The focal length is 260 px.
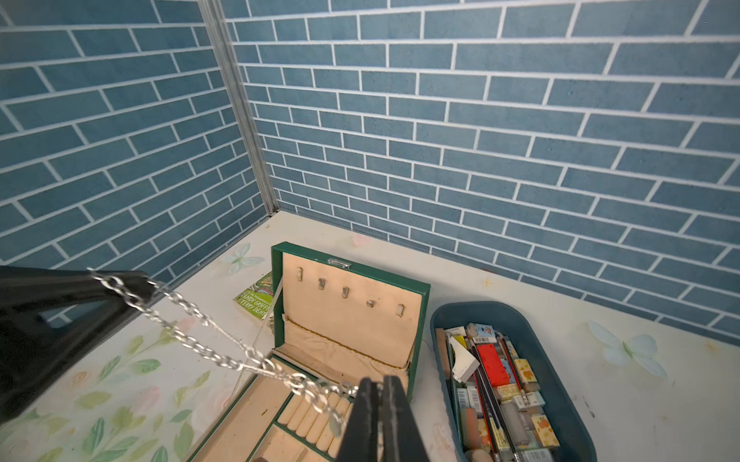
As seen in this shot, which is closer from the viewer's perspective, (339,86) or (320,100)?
(339,86)

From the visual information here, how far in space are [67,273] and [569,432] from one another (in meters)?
0.502

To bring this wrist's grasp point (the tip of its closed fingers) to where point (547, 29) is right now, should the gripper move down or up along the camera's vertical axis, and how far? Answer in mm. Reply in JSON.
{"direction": "up", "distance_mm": 338}

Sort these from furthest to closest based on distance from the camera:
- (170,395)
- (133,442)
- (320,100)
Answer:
(320,100) > (170,395) > (133,442)

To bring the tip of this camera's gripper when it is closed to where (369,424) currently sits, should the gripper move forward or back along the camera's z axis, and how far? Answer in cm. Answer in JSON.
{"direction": "back", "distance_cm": 2.6}

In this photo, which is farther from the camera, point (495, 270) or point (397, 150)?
point (495, 270)

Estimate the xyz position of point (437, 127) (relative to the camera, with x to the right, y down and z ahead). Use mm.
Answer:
(129, -211, 523)

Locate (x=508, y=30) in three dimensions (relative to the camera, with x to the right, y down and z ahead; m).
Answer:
(0.207, -0.301, 0.399)

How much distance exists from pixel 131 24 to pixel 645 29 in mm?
838

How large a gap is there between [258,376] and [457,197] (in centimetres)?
49.6

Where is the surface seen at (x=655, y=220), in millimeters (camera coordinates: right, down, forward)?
(470, -30, 431)

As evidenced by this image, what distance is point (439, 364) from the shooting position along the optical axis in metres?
0.394

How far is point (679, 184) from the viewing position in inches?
15.52

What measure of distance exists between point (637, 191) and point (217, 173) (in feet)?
3.009

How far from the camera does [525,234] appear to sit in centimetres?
55.4

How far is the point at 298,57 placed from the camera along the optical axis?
0.581 meters

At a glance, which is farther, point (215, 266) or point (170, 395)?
point (215, 266)

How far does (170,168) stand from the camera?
23.97 inches

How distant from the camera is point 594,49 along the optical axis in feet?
1.204

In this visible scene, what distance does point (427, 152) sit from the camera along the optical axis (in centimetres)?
56.1

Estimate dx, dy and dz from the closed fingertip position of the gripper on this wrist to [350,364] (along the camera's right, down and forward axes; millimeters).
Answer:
(-35, 121, 287)

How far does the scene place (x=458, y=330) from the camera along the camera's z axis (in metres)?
0.483

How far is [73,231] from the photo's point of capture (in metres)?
0.488

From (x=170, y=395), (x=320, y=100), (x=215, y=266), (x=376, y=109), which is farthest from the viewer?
(x=215, y=266)

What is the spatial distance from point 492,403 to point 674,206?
0.409 meters

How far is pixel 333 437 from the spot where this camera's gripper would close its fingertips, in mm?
308

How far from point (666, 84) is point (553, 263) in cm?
32.1
